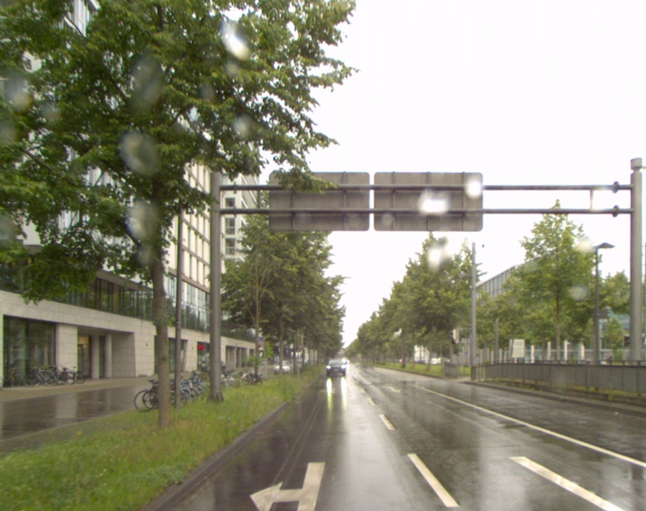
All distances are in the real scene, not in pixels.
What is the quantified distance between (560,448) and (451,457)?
2.29m

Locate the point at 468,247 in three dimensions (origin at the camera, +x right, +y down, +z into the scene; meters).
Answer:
(11.05, -0.45, 39.46)

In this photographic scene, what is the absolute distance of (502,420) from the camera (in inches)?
488

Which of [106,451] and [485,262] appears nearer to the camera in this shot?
[106,451]

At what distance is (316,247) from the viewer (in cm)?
2863

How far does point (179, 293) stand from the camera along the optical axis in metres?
12.6

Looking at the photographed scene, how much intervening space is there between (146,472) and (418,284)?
34171 millimetres

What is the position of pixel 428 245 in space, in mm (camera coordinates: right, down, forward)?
(8056, -589, 39780)

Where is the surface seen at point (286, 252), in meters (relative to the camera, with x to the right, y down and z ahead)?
(-1.94, -0.03, 29.07)

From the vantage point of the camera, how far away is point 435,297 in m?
37.0

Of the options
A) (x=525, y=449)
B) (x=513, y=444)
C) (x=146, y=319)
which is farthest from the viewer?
(x=146, y=319)

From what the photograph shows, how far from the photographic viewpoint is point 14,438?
36.3 feet

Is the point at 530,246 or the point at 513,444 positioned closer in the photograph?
the point at 513,444

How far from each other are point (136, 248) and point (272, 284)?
21.8 meters

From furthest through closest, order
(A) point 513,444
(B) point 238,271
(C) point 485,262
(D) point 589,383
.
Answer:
(C) point 485,262, (B) point 238,271, (D) point 589,383, (A) point 513,444

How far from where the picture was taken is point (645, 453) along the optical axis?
12235 mm

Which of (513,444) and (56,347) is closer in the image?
(513,444)

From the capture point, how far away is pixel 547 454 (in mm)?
8193

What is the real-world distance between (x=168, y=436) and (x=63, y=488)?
395cm

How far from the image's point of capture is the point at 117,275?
10.9 meters

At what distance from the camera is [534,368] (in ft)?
66.1

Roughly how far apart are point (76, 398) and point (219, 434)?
14.2 m

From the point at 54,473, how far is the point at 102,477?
554mm
